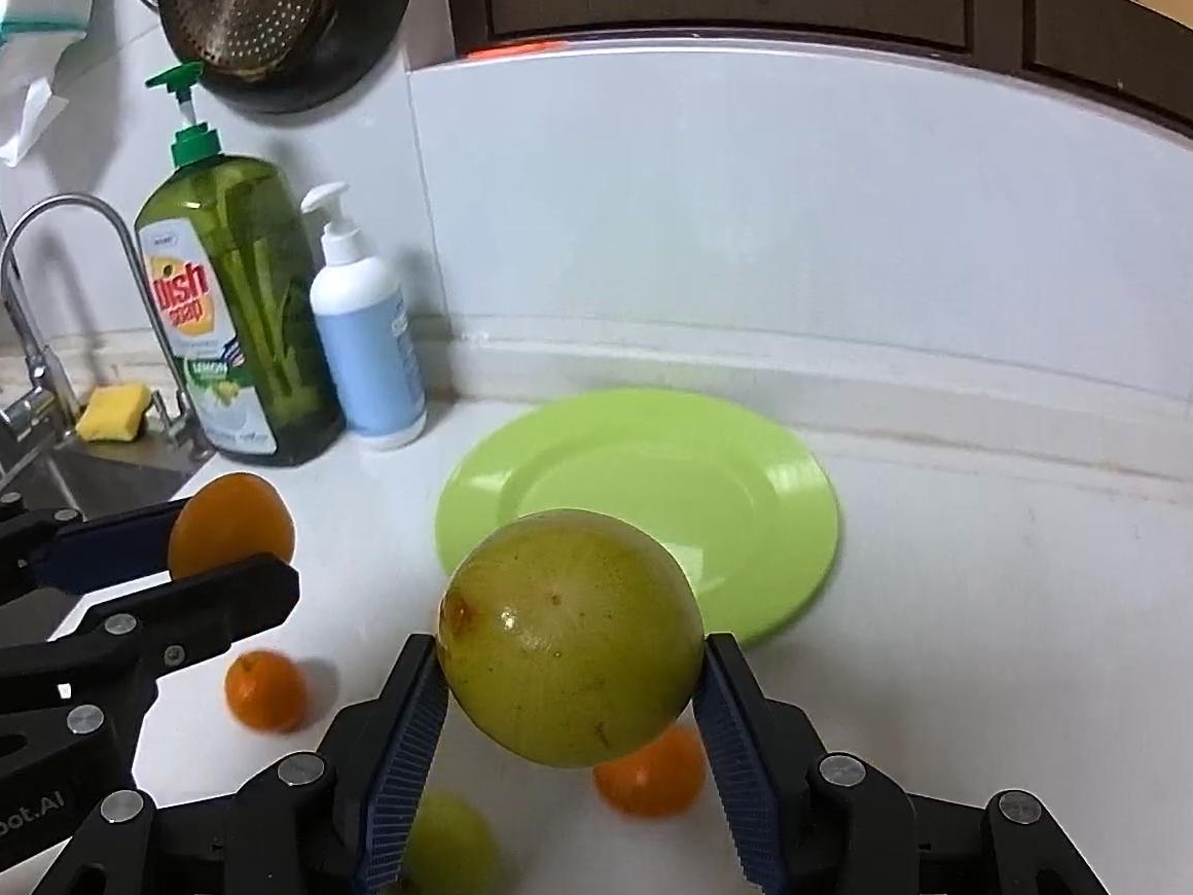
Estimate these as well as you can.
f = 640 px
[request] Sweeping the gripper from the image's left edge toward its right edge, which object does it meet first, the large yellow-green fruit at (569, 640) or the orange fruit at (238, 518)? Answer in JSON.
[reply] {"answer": "the orange fruit"}
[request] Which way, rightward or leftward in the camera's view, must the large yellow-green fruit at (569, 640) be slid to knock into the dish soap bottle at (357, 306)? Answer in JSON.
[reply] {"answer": "leftward"}
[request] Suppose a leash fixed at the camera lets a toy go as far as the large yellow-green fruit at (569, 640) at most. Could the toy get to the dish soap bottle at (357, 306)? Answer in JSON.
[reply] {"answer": "no"}
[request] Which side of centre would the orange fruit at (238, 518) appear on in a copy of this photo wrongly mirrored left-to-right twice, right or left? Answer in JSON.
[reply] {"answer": "left"}
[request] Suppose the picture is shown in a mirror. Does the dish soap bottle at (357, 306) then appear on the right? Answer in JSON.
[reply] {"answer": "yes"}
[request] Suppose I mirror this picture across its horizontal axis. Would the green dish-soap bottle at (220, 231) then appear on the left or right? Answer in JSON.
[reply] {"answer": "left"}
